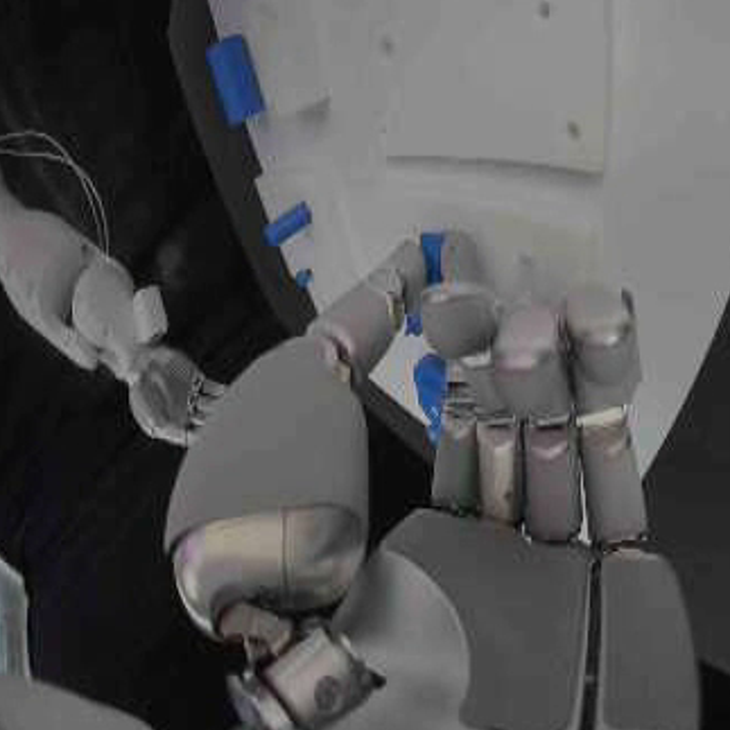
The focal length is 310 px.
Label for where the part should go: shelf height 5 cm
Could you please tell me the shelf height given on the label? The label gives a shelf height of 5 cm.
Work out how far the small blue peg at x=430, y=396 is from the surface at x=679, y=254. I get 17.3cm.
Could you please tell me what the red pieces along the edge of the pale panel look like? The pieces along the edge of the pale panel are blue, not red.
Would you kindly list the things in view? Robotic hand, second robotic arm, pale panel, blue pieces, thin wires
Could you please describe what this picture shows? A grey robotic hand reaches toward a pale panel with small blue pieces along its edge, while another robotic arm is visible to the left against a dark background.
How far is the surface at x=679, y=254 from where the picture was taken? It's about 6.1cm away.
